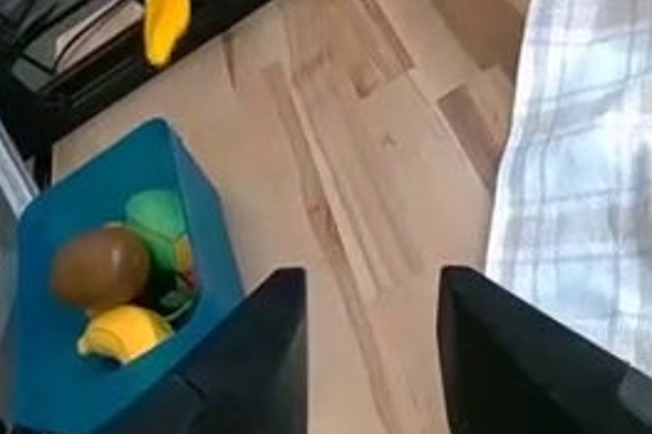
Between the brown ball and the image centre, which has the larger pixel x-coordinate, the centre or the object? the centre
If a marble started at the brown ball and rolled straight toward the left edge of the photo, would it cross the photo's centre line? no
